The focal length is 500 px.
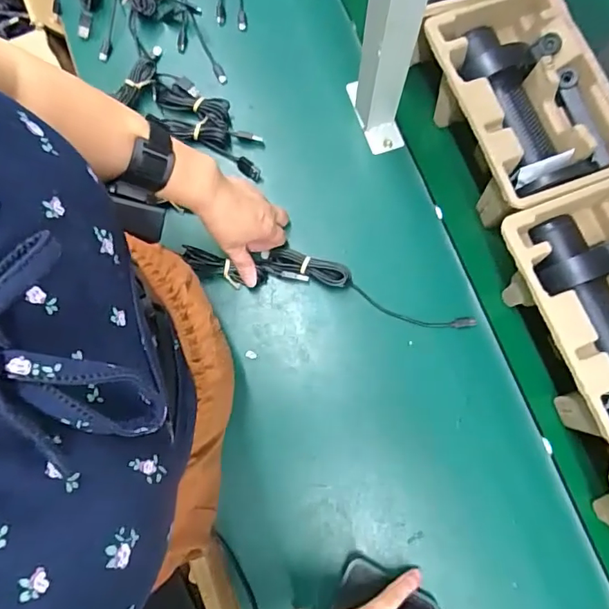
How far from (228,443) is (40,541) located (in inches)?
15.21

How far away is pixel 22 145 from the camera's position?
0.198 m

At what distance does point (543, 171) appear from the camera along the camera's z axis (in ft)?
1.614

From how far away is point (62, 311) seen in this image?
19.7 centimetres

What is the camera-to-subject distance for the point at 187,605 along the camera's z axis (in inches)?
25.11

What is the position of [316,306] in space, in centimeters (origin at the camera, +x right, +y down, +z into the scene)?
(1.4, 0.2, 56.1)

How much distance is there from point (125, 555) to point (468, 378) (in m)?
0.430

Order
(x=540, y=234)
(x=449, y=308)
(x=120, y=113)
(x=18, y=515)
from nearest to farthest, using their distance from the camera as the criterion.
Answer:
(x=18, y=515) → (x=120, y=113) → (x=540, y=234) → (x=449, y=308)

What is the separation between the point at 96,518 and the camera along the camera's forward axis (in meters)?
0.182

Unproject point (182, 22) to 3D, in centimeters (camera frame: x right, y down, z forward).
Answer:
(-15.5, -35.9, 62.7)

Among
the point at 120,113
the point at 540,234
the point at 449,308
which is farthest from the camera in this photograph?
the point at 449,308

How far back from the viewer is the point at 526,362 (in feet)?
1.914

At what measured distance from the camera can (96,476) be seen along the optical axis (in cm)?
18.6

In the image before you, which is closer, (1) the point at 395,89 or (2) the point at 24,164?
(2) the point at 24,164

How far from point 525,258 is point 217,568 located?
1.419ft

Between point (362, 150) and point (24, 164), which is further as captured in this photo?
point (362, 150)

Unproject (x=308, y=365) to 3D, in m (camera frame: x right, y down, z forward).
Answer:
(0.005, 0.066, 0.553)

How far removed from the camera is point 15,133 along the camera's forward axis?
19.7 centimetres

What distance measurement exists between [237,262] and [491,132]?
28.7 cm

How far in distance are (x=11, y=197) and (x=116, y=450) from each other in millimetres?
103

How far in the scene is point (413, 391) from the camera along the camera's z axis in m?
0.545

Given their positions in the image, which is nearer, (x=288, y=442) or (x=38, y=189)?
(x=38, y=189)

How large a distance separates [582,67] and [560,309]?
251 millimetres
